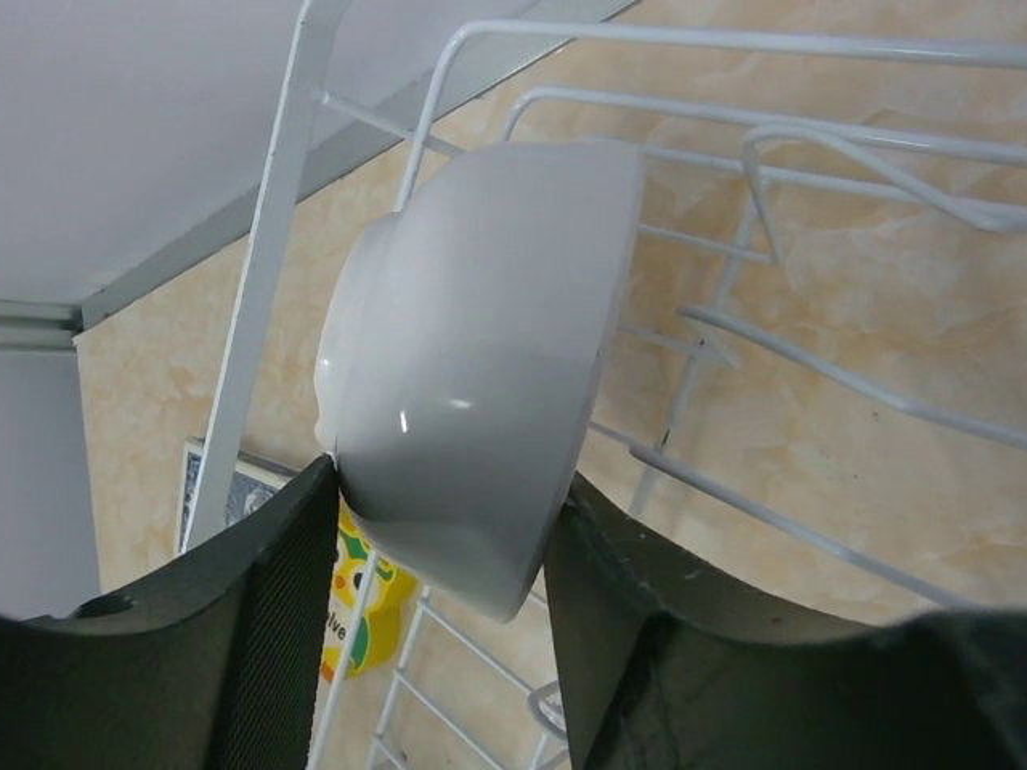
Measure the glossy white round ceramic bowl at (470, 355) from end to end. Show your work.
Actual size ≈ 8.2 cm
Endpoints: (403, 566), (520, 143)
Size in pixels = √((520 − 403)² + (566 − 143)²) = 439 px
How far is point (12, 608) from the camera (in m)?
0.471
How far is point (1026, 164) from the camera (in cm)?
16.2
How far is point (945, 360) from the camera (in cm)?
17.5
